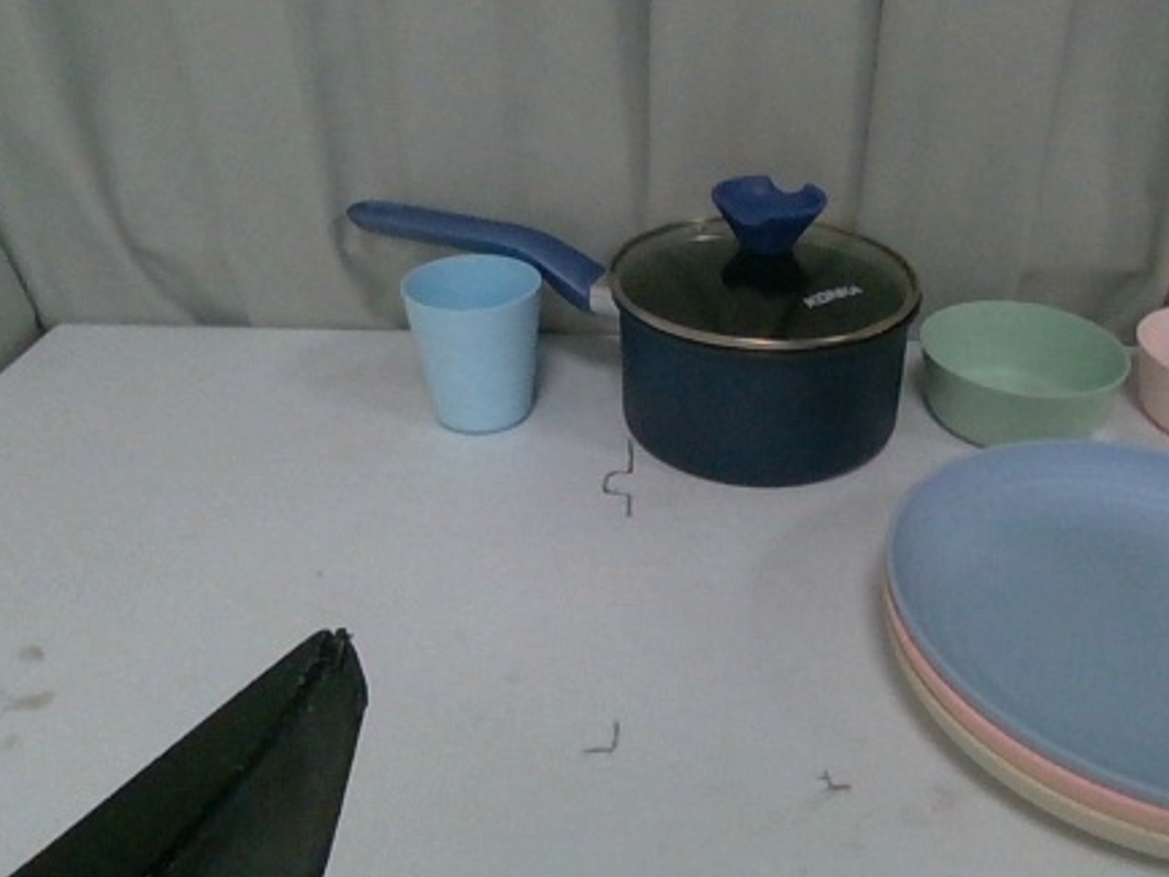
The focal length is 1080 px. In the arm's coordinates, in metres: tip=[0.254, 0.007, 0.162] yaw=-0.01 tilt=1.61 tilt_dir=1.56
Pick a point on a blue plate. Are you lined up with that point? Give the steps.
Blue plate: pixel (1089, 588)
Where the gripper would land if it went straight down: below the image
Error right in the image ~ 0.186 m
Error up in the image ~ 0.317 m
Image right, in the arm's axes = (cos(yaw), sin(yaw)) = (cos(-0.01), sin(-0.01)) = (1.000, -0.010)
Image up, in the arm's axes = (-sin(yaw), cos(yaw)) = (0.010, 1.000)
Move = error right * image right + error up * image up = 0.186 * (1.000, -0.010) + 0.317 * (0.010, 1.000) = (0.189, 0.315) m
Target = tip + move = (0.254, 0.007) + (0.189, 0.315) = (0.443, 0.322) m
Distance to move = sqrt(0.189**2 + 0.315**2) = 0.367 m
Lined up (within 0.02 m)? 0.367 >= 0.02, so no
